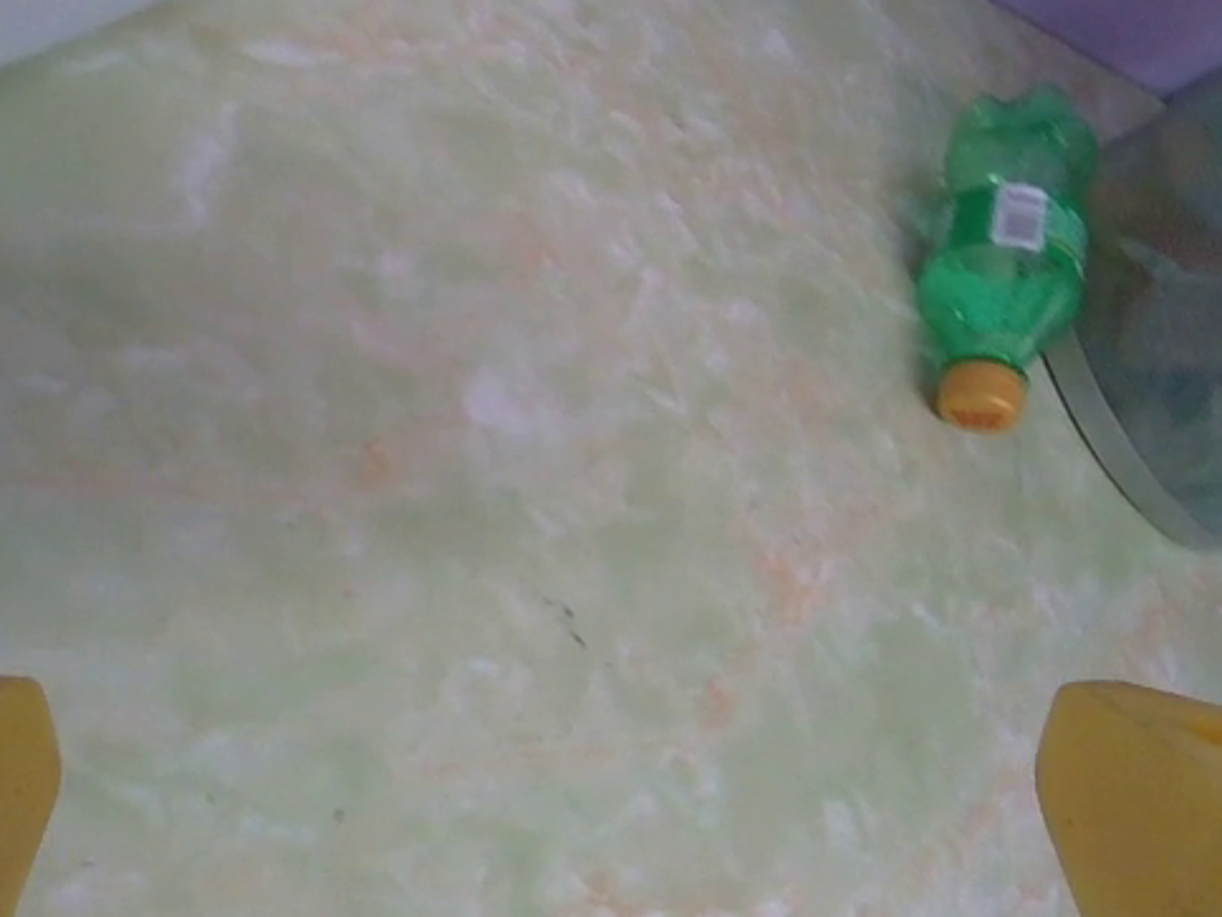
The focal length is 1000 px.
Question: What's the actual width across the orange cap? Reply in plain English.
Answer: The real-world width of the orange cap is close to 0.031 meters.

Question: How far away does the bottle sit from the point where this was shot? Reply in plain English.
Answer: From the viewpoint of this photo, the bottle is 0.383 meters away.

Question: Tell me if the bottle would slide into a 0.04 meters opening without touching the sides.
Answer: No.

Question: Tell me how far into the scene the orange cap sits, measured from the camera. Reply in plain English.
Answer: The camera is separated from the orange cap by 0.371 meters.

